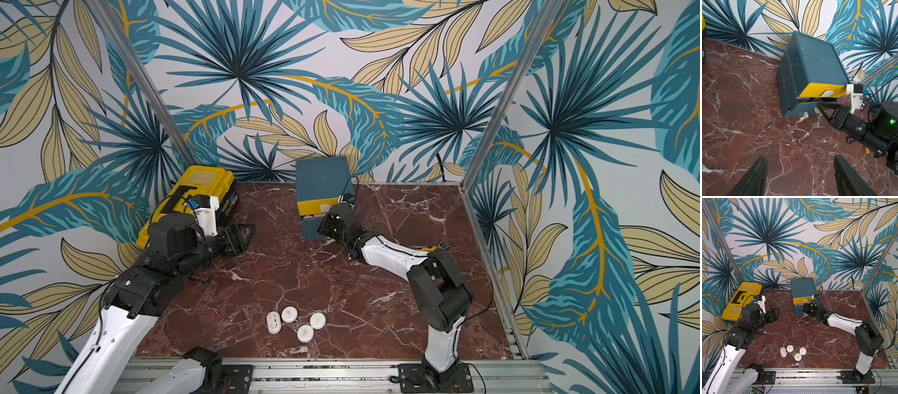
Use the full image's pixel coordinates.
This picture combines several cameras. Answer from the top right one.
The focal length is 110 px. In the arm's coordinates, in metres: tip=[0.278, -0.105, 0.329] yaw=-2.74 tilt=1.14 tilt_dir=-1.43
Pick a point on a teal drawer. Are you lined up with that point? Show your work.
Teal drawer: at (813, 64)
Going straight down, the gripper lands at: (748, 172)
Gap right in the picture: about 0.098 m
Gap up in the picture: about 0.264 m
Picture right, in the arm's axes = (cos(yaw), sin(yaw)) = (cos(-2.74), sin(-2.74)) = (-0.920, -0.391)
Picture up, in the arm's axes = (-sin(yaw), cos(yaw)) = (0.391, -0.920)
Move = gap right * picture right + gap up * picture up = 0.098 * (-0.920, -0.391) + 0.264 * (0.391, -0.920) = (0.013, -0.281) m
New position = tip + move = (0.278, -0.105) + (0.013, -0.281) = (0.291, -0.386) m
Distance to move = sqrt(0.013^2 + (-0.281)^2) = 0.281 m
Lined up (within 0.02 m)? 0.281 >= 0.02, so no
